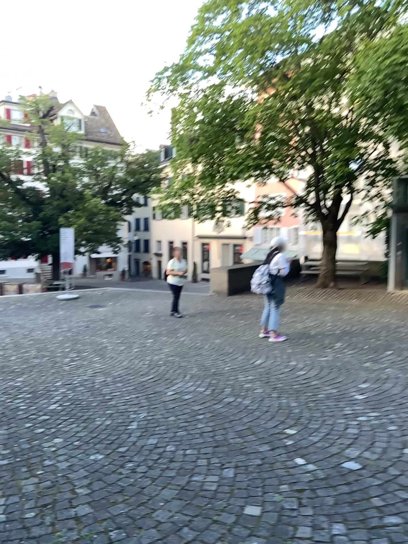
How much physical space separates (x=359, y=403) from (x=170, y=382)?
1.85 metres

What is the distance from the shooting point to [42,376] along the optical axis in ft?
16.3

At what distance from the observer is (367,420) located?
131 inches

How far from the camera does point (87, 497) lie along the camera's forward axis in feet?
8.12

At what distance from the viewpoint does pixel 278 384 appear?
4.35 m

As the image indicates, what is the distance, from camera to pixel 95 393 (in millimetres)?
4332

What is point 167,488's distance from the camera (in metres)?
2.52

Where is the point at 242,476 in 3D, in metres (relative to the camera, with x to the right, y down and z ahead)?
(0.23, 1.21, 2.62)

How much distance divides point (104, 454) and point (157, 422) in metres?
0.61

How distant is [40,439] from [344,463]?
2.10 metres

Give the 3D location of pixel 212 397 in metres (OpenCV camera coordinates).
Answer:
(0.08, 1.18, 4.08)

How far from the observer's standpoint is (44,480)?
106 inches

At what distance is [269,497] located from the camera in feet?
7.82

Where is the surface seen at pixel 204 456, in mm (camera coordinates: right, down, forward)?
(6, 1210, 2885)

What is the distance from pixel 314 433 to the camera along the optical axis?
10.3 ft
